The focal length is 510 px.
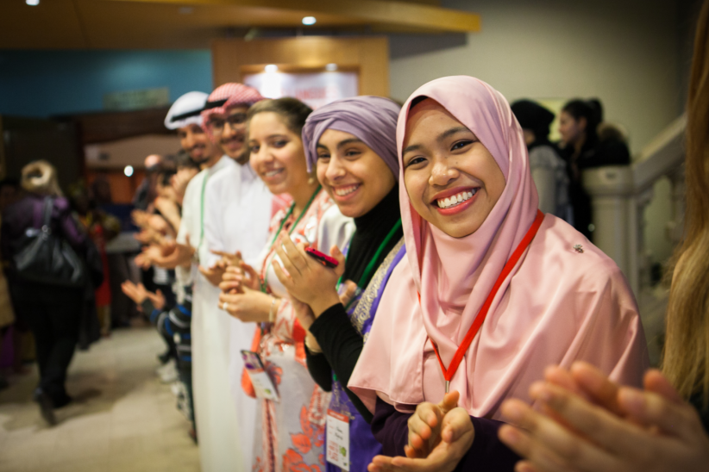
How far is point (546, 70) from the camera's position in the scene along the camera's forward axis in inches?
213

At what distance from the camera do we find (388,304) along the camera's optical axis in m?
1.08

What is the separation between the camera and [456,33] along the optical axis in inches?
206

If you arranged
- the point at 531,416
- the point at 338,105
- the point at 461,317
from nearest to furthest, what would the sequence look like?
the point at 531,416
the point at 461,317
the point at 338,105

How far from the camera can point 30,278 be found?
134 inches

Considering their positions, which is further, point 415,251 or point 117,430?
point 117,430

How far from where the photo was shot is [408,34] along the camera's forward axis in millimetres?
5147

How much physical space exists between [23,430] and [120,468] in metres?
0.87

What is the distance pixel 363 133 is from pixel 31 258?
9.91 ft

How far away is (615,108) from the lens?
5.56m

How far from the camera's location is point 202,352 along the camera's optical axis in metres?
2.37

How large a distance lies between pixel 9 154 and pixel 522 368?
4.20 metres

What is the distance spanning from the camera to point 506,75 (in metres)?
5.35

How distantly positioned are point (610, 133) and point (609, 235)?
2.69 ft

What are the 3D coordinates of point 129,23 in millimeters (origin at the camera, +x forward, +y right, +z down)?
(3399, -1484, -1404)

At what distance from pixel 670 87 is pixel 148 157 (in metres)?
5.39

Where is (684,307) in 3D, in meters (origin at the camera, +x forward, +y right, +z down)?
(0.69, 0.45, 0.10)

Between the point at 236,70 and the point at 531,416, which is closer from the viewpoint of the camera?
the point at 531,416

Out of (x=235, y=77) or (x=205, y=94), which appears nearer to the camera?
(x=205, y=94)

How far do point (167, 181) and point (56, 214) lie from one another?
77 centimetres

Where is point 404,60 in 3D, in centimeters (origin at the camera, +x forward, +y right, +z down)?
(514, 51, -176)

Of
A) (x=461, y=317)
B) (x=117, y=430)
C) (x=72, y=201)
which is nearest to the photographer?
(x=461, y=317)

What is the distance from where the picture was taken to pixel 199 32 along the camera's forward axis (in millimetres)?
3997
